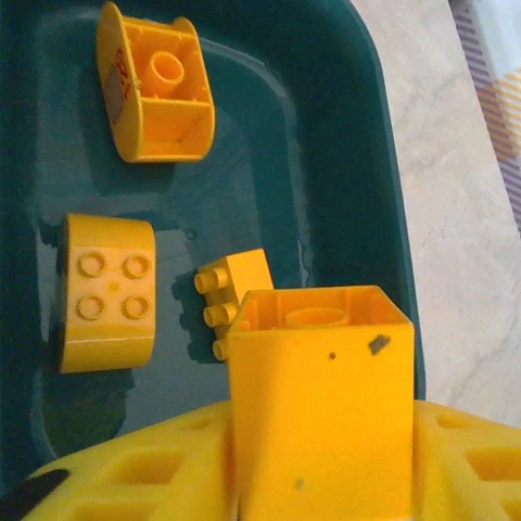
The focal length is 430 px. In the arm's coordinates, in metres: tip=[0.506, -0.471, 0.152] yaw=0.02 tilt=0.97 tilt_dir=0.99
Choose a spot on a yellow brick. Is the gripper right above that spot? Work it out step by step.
Yellow brick: at (319, 390)
Going straight down, the gripper lands at: (146, 409)
Error right in the picture: about -0.017 m (as if seen from straight overhead; perspective puts the point's pixel right of the landing spot)
Error up in the picture: about 0.007 m
Picture right, in the arm's axes = (cos(yaw), sin(yaw)) = (cos(0.02), sin(0.02)) = (1.000, 0.020)
Picture up, in the arm's axes = (-sin(yaw), cos(yaw)) = (-0.020, 1.000)
Move = error right * picture right + error up * picture up = -0.017 * (1.000, 0.020) + 0.007 * (-0.020, 1.000) = (-0.017, 0.007) m
Target = tip + move = (0.506, -0.471) + (-0.017, 0.007) = (0.489, -0.464) m
Distance to move = sqrt((-0.017)^2 + 0.007^2) = 0.018 m
Lined up (within 0.02 m)? 0.018 < 0.02, so yes
